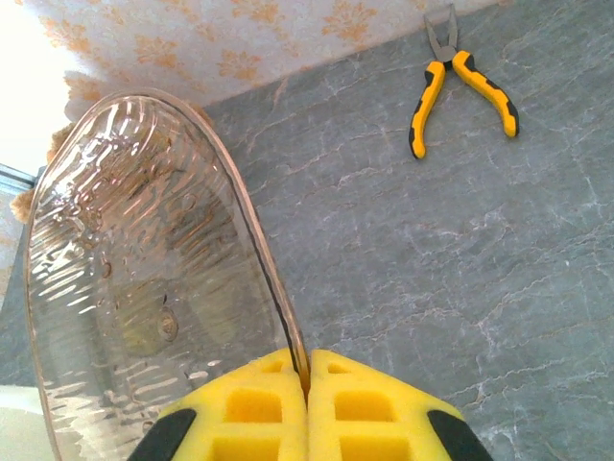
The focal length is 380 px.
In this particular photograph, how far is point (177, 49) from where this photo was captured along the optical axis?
0.428m

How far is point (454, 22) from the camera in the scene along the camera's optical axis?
14.05 inches

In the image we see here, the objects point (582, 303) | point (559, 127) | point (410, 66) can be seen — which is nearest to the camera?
point (582, 303)

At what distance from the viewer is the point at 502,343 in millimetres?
273

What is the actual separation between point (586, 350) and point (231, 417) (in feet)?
0.897

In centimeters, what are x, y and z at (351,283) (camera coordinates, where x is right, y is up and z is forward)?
(3.7, -5.1, 34.2)

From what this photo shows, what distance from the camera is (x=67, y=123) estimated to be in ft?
1.871

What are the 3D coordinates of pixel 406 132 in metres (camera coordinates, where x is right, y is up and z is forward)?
(0.091, 0.091, 0.359)

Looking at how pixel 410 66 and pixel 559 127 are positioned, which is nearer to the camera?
pixel 559 127

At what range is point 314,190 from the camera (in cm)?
39.0

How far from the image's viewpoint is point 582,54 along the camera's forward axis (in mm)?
302

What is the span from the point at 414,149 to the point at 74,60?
0.416 m

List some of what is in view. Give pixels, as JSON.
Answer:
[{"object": "clear ribbed plate", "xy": [144, 279]}]

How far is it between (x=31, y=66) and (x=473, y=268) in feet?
1.814

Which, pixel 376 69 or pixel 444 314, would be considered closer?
pixel 444 314

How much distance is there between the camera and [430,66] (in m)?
0.347

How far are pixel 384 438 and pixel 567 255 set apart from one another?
0.274m

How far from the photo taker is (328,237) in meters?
0.367
